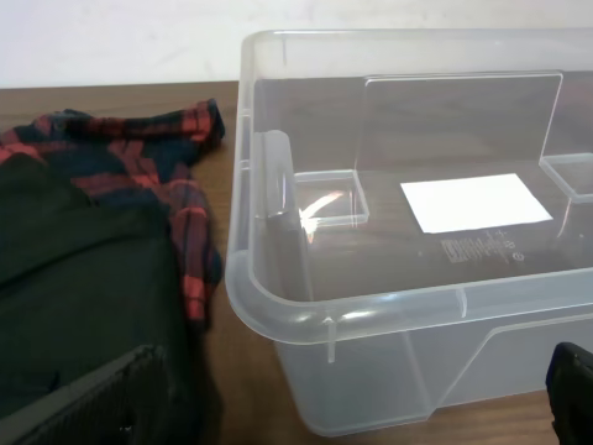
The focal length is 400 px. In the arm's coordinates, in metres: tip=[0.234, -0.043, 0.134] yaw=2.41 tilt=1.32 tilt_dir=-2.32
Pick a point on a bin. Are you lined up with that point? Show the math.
Bin: pixel (276, 324)
Where the gripper would land if lowered vertically: below the image
Error right in the image: about -0.022 m
Error up in the image: about 0.029 m
Image right, in the arm's axes = (cos(yaw), sin(yaw)) = (cos(2.41), sin(2.41)) = (-0.744, 0.668)
Image up, in the arm's axes = (-sin(yaw), cos(yaw)) = (-0.668, -0.744)
Move = error right * image right + error up * image up = -0.022 * (-0.744, 0.668) + 0.029 * (-0.668, -0.744) = (-0.003, -0.036) m
Goal = tip + move = (0.234, -0.043) + (-0.003, -0.036) = (0.231, -0.079) m
Length of the move = sqrt((-0.003)^2 + (-0.036)^2) = 0.036 m
Lined up (within 0.02 m)? 0.036 >= 0.02, so no
